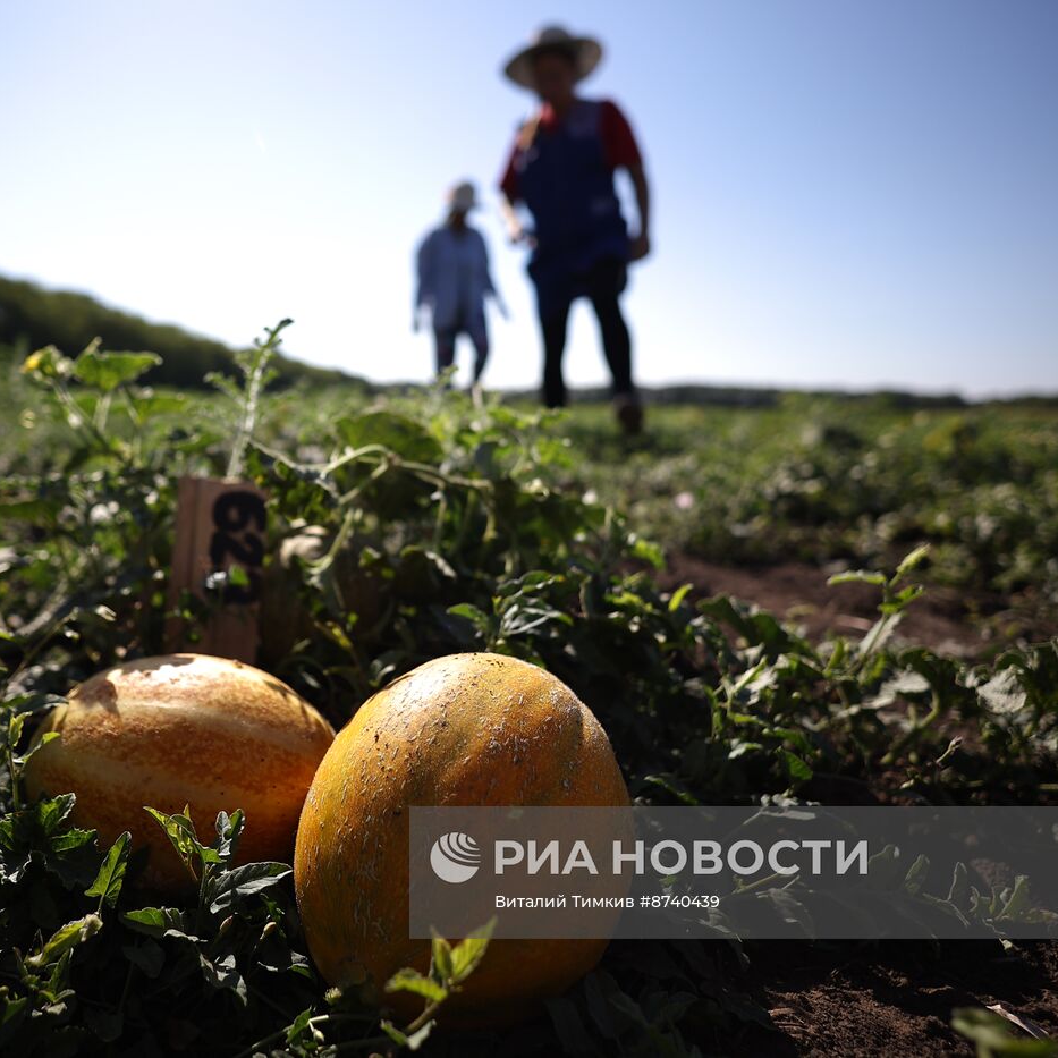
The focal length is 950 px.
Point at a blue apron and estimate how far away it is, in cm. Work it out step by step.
Location: (570, 206)
Edges: (565, 309), (576, 102)
Apparent size = √((576 − 565)² + (309 − 102)²) = 207 px
Real size ≈ 86.6 cm
Depth = focal length × real size / apparent size = 950 × 86.6 / 207 = 397.4 cm
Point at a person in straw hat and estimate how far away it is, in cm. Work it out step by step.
Location: (575, 206)
Edges: (552, 26), (626, 432)
Apparent size = √((626 − 552)² + (432 − 26)²) = 413 px
Real size ≈ 174.1 cm
Depth = focal length × real size / apparent size = 950 × 174.1 / 413 = 400.5 cm
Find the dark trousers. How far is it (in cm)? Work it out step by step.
Location: (607, 321)
Edges: (560, 407), (615, 260)
Apparent size = √((615 − 560)² + (407 − 260)²) = 157 px
Real size ≈ 65.3 cm
Depth = focal length × real size / apparent size = 950 × 65.3 / 157 = 395.1 cm
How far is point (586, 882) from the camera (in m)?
1.184
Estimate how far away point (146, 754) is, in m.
1.343
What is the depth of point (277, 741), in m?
1.371
